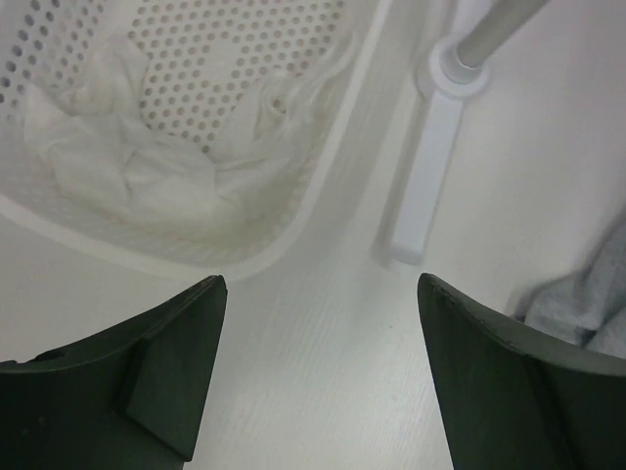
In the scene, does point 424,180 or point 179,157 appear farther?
point 424,180

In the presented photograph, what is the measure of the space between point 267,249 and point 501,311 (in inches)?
8.89

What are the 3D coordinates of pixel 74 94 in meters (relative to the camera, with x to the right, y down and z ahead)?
(-0.198, -0.115, 0.307)

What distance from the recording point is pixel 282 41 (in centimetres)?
33.5

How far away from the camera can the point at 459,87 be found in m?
0.321

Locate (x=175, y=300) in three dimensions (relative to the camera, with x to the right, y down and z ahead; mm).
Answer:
(-43, 19, 115)

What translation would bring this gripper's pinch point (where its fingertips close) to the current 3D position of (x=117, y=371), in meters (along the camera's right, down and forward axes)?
(-0.039, 0.007, -0.077)

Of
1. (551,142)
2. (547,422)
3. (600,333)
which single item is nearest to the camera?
(547,422)

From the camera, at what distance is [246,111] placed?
0.329m

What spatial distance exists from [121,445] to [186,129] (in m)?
0.294

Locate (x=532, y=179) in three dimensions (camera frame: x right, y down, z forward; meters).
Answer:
(0.197, -0.051, 0.349)

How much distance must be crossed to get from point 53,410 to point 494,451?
0.085 metres

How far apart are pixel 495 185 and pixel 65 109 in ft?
1.217

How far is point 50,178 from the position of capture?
29.2 centimetres

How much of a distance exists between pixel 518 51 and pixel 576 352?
36.2 centimetres

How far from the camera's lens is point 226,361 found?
12.75 inches

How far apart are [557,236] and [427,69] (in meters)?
0.192

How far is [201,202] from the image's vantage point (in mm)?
275

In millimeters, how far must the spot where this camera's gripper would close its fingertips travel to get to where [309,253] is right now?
184

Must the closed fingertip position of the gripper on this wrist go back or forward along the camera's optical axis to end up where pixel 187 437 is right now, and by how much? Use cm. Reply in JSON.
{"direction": "back", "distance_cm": 4.0}

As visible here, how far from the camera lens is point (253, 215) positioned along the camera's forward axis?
1.005ft

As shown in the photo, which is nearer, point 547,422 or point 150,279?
point 547,422

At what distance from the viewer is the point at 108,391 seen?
69 mm

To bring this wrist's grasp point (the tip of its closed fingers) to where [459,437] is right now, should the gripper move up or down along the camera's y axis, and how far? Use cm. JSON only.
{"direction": "down", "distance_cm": 3.6}

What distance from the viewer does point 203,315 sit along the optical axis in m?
0.122

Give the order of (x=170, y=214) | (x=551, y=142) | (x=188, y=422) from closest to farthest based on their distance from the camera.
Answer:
(x=188, y=422)
(x=170, y=214)
(x=551, y=142)

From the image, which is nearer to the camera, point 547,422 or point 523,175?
point 547,422
